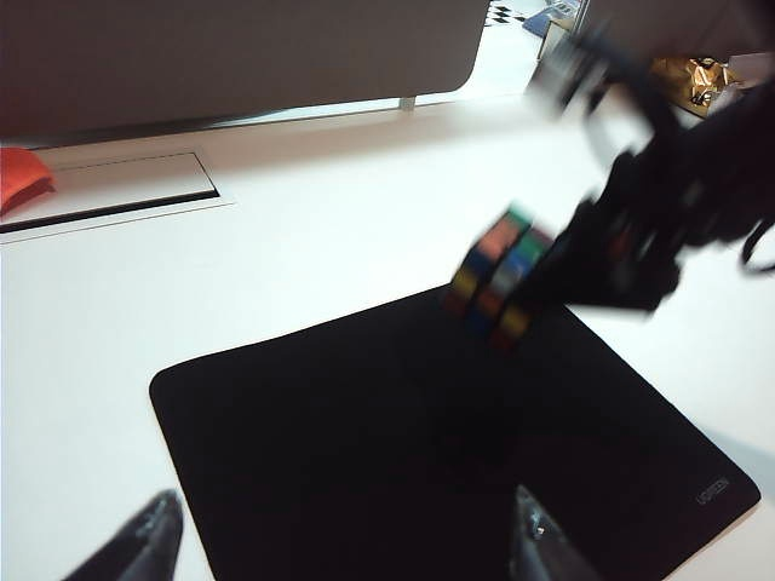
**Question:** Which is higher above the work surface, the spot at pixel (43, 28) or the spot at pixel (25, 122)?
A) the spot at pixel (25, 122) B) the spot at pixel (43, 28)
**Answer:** B) the spot at pixel (43, 28)

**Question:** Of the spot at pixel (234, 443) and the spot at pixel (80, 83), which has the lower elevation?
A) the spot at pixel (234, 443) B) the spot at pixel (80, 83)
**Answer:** A) the spot at pixel (234, 443)

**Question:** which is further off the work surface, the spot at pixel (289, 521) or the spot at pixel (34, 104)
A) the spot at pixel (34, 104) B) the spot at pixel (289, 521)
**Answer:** A) the spot at pixel (34, 104)

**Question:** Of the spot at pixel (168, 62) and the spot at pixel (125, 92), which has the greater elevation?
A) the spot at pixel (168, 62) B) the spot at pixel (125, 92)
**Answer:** A) the spot at pixel (168, 62)

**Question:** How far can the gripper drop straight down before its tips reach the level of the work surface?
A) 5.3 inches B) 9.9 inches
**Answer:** B) 9.9 inches

